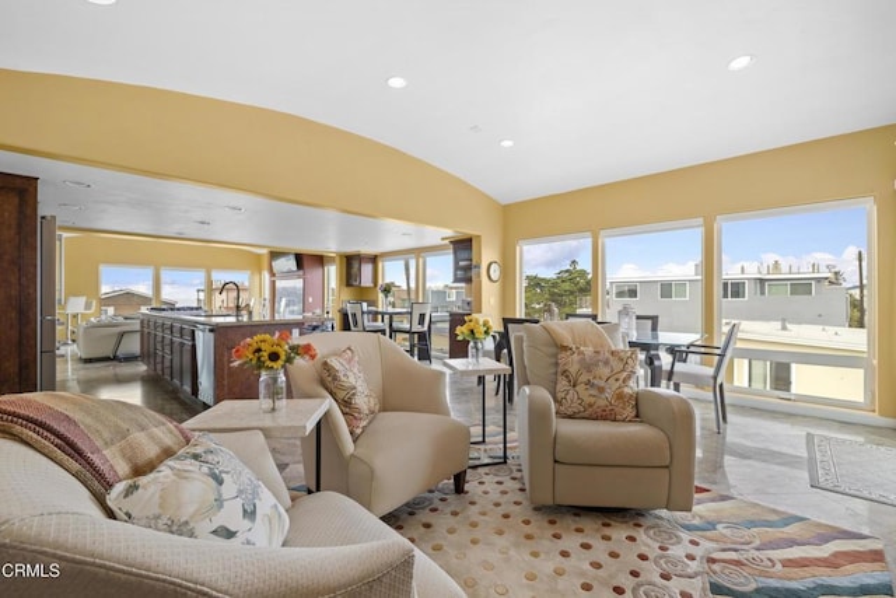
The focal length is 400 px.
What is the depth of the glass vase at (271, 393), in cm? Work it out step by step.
Edges: (271, 370), (273, 412)
True span: about 19.2 cm
Span in the image = sqrt((273 - 271)^2 + (412 - 370)^2) = 42 px
Distance from the camera = focal length * true span / span in the image = 400 * 19.2 / 42 = 182.9 cm
